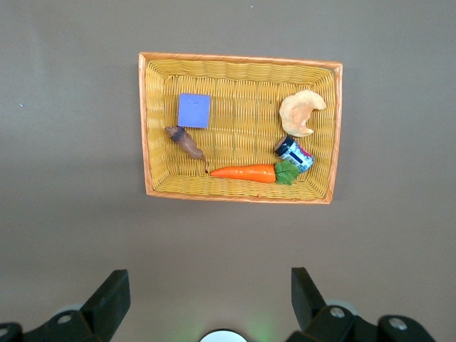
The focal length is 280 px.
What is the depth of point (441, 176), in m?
0.630
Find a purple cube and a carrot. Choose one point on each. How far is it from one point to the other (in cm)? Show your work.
Purple cube: at (194, 106), depth: about 53.9 cm
Carrot: at (261, 172), depth: about 59.7 cm
Gap in the image plane: about 19.0 cm
Depth gap = 59.7 - 53.9 = 5.8 cm
Straight-line distance = sqrt(gap in the image plane^2 + depth gap^2) = sqrt(19.0^2 + 5.8^2) = 19.9 cm
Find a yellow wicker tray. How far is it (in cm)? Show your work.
Pixel: (247, 88)
Opposite edges: (141, 124), (339, 133)
Apparent size = sqrt((339 - 141)^2 + (133 - 124)^2) = 198 px
Physical size: about 39.3 cm
Distance = focal length * physical size / apparent size = 280 * 39.3 / 198 = 55.6 cm
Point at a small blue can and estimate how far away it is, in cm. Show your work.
Pixel: (288, 149)
Opposite edges: (279, 141), (308, 168)
Apparent size = sqrt((308 - 279)^2 + (168 - 141)^2) = 40 px
Physical size: about 8.3 cm
Distance = focal length * physical size / apparent size = 280 * 8.3 / 40 = 58.1 cm
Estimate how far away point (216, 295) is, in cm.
68.9
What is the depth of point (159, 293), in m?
0.688
